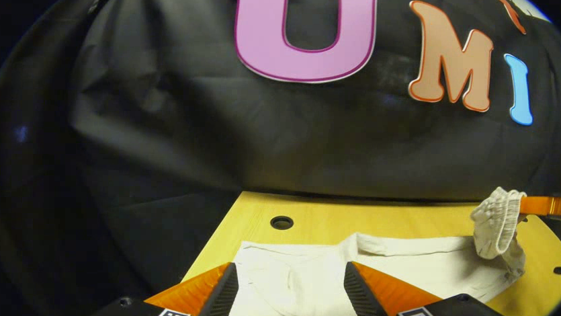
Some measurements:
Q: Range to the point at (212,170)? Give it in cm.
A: Roughly 53.8 cm.
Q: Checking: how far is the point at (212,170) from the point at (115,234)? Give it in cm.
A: Roughly 39.9 cm.
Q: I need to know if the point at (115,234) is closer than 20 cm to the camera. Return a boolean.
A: False
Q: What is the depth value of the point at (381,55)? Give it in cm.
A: Roughly 35.6 cm.
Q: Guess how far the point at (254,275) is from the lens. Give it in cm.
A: Roughly 30.9 cm.
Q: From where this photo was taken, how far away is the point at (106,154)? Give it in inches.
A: Roughly 16.3 in.
